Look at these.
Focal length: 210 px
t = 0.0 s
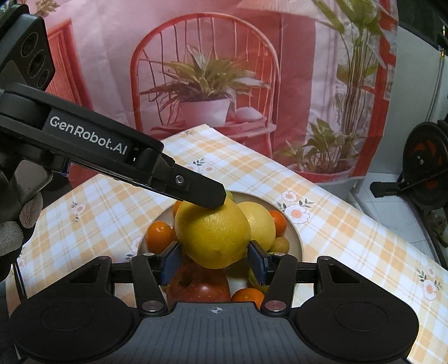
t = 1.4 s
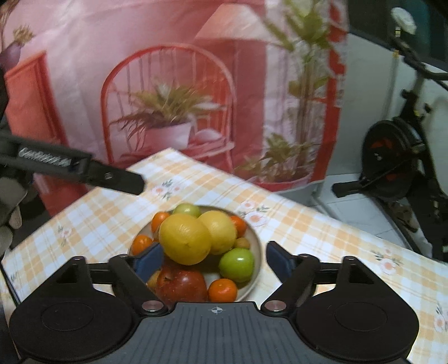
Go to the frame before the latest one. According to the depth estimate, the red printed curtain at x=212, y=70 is 47.8 centimetres from the camera.
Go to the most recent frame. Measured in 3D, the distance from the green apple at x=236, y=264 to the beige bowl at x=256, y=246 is 5.6 centimetres.
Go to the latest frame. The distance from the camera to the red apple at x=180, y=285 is 20.8 centimetres.
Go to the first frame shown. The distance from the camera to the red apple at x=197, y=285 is 16.6 centimetres.
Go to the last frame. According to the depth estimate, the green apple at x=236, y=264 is 24.9 centimetres from the camera.
